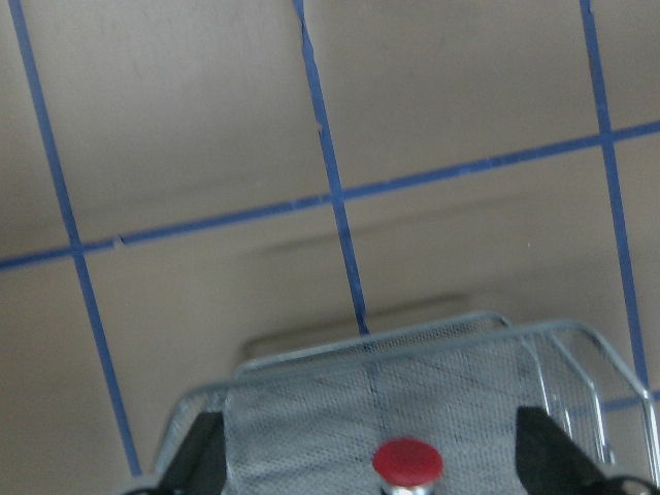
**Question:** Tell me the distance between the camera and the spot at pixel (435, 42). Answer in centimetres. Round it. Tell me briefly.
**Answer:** 42 cm.

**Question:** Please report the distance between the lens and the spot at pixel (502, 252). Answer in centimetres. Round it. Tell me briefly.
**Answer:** Approximately 43 cm.

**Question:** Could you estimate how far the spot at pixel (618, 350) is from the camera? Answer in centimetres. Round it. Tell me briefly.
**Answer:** Looks like 44 cm.

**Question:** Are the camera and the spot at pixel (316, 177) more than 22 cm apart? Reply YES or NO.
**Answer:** YES.

